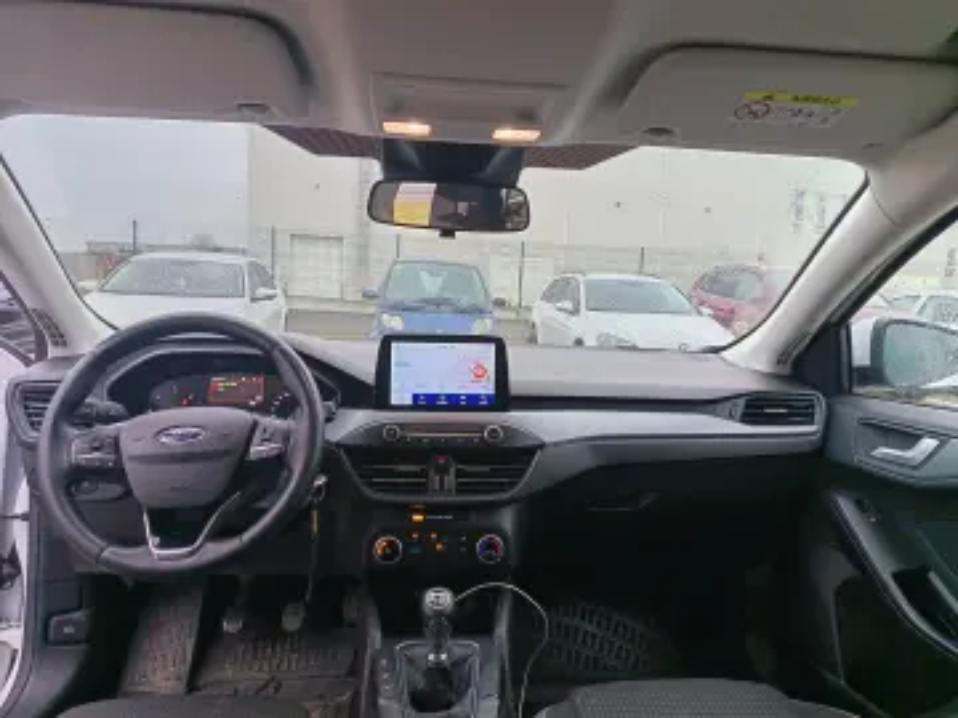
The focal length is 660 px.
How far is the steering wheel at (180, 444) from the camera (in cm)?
92.7
